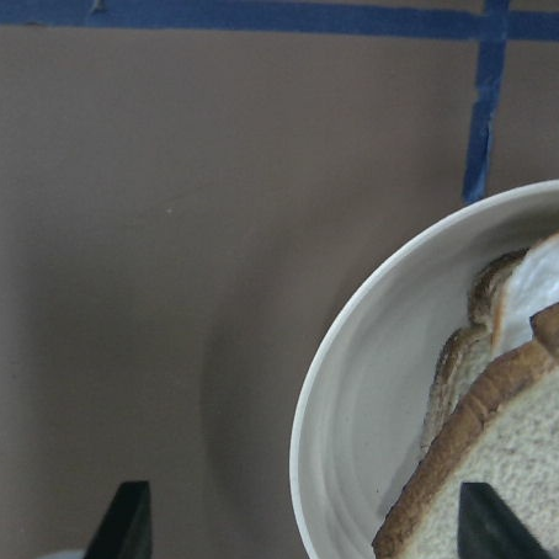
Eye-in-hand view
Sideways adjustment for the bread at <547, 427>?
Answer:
8.5 centimeters to the right
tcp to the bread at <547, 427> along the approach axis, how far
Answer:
3.3 centimeters
